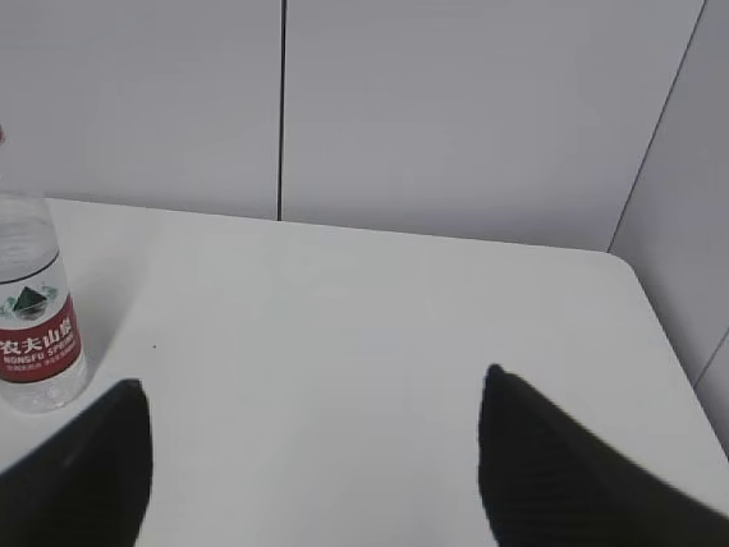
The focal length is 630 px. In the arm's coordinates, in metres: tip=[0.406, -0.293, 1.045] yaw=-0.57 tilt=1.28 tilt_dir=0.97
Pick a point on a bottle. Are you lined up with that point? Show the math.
Bottle: pixel (14, 283)
Where the gripper would land if lowered straight down: below the image
Offset right in the image: about -0.171 m
Offset up in the image: about 0.236 m
Image right, in the arm's axes = (cos(yaw), sin(yaw)) = (cos(-0.57), sin(-0.57)) = (0.842, -0.540)
Image up, in the arm's axes = (-sin(yaw), cos(yaw)) = (0.540, 0.842)
Move = offset right * image right + offset up * image up = -0.171 * (0.842, -0.540) + 0.236 * (0.540, 0.842) = (-0.017, 0.291) m
Target = tip + move = (0.406, -0.293) + (-0.017, 0.291) = (0.389, -0.002) m
Length of the move = sqrt((-0.017)^2 + 0.291^2) = 0.291 m
Lined up (within 0.02 m)? 0.291 >= 0.02, so no
